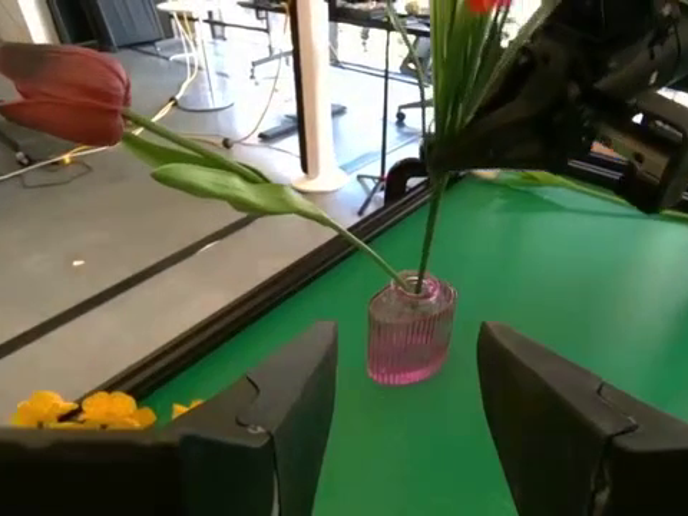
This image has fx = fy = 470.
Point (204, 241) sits 2049 millimetres from the camera.
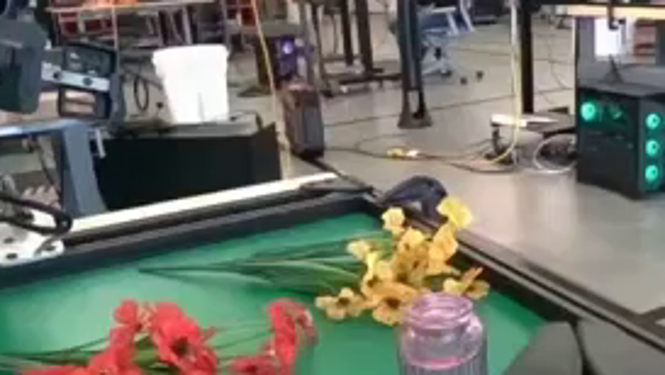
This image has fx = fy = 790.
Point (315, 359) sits 517 millimetres from the camera.
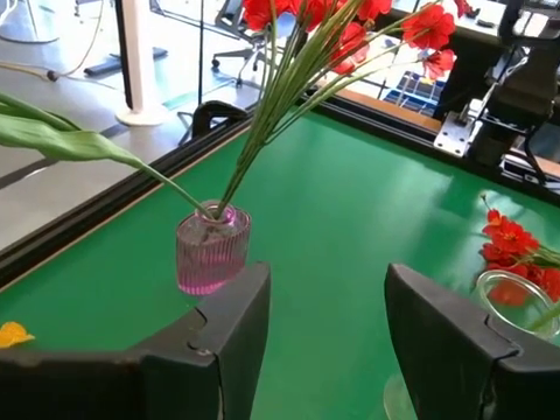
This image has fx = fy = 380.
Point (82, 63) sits 2652 millimetres from the camera.
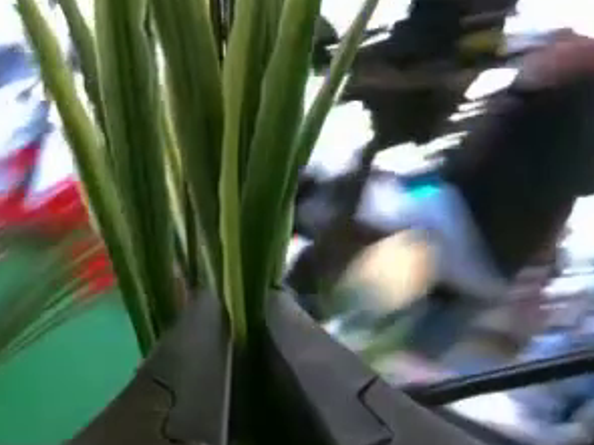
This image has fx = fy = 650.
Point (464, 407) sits 894 millimetres from the camera.
